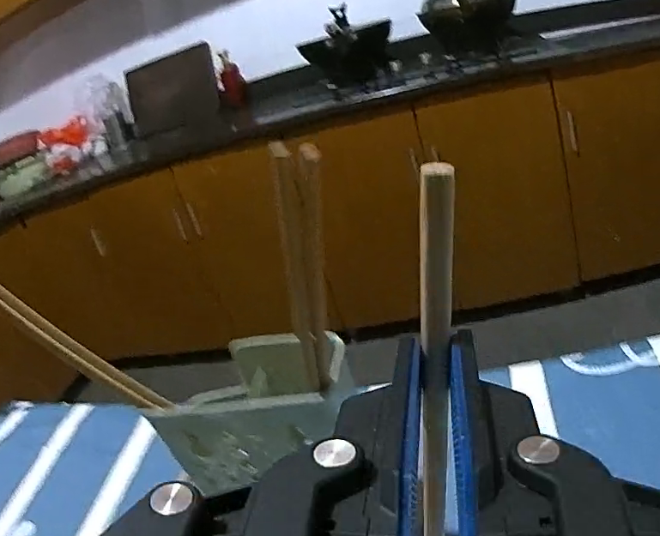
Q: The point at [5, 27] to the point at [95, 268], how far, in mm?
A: 1160 mm
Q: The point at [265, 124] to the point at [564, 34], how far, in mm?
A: 1102 mm
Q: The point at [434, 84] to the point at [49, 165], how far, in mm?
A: 1766 mm
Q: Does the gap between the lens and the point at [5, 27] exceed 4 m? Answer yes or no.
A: No
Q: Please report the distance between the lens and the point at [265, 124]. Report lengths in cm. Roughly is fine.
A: 147 cm
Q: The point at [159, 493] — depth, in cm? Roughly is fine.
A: 8 cm
